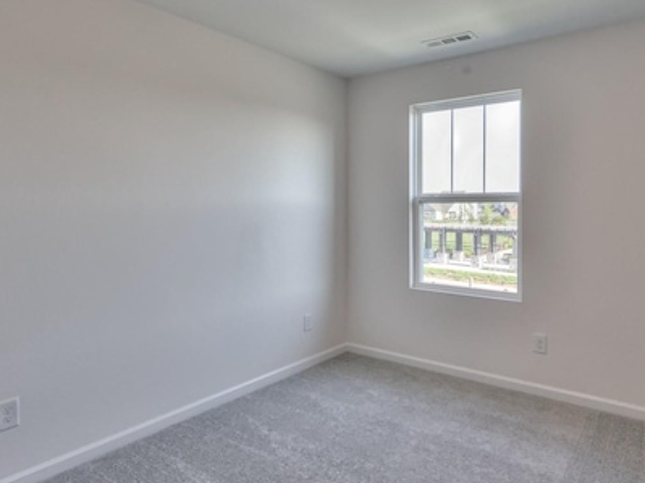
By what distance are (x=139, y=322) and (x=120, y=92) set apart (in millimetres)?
1219

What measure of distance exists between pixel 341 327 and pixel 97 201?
2.30 metres

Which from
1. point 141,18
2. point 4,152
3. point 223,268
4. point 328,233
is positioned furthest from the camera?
point 328,233

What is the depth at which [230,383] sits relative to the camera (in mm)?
3142

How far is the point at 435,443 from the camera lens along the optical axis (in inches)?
99.9

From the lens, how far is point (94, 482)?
2259mm

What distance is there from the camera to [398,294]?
379cm

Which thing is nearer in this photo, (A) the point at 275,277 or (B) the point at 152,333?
(B) the point at 152,333

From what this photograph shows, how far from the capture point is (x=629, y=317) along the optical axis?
2.75 m

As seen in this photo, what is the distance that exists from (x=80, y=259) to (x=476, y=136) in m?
2.66

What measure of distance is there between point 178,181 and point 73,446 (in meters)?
1.44

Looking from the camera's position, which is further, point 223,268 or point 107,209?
point 223,268

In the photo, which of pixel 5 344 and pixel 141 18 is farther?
pixel 141 18

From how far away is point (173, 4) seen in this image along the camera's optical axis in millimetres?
2549

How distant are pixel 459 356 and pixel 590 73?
209cm

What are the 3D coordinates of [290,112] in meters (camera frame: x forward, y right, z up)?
(3.47, -0.23, 0.95)

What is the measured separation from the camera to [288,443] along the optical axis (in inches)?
101

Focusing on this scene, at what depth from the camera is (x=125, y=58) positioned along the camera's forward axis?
250 cm

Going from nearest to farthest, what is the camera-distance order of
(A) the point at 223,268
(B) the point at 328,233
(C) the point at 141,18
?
(C) the point at 141,18 → (A) the point at 223,268 → (B) the point at 328,233

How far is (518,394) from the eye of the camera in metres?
3.14

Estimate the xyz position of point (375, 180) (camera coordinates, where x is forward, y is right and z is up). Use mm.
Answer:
(3865, 442, 508)

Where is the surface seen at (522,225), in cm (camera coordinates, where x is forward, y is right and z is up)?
(313, 135, 11)

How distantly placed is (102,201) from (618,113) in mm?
2922
